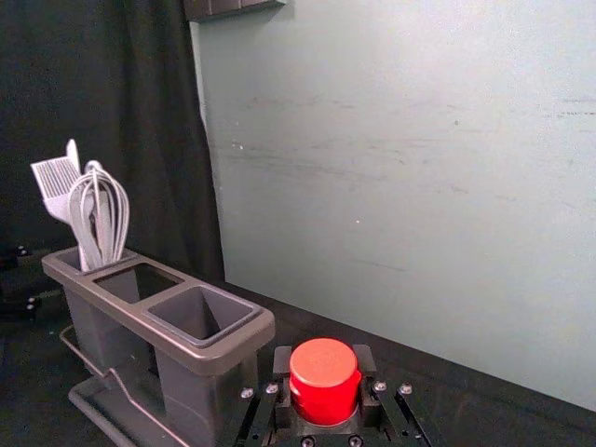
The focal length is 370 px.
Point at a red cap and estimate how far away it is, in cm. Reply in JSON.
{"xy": [333, 399], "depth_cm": 11.4}
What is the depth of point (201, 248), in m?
1.019
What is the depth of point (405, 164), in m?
0.693
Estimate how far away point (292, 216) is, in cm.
88.2
